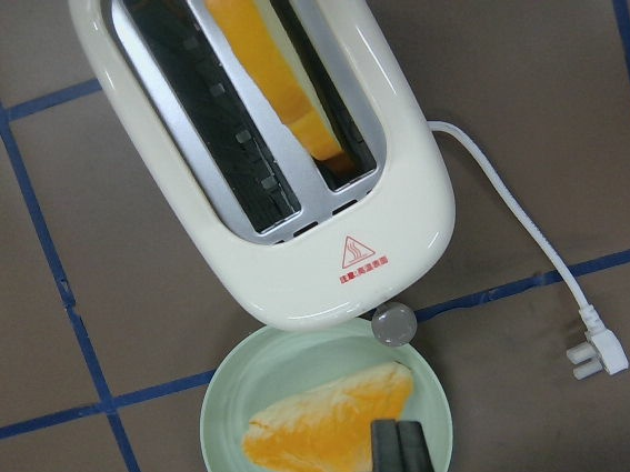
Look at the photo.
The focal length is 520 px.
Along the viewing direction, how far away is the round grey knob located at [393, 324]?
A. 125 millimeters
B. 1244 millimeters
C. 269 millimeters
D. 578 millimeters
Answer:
C.
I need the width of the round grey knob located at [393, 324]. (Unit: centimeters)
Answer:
2.2 centimeters
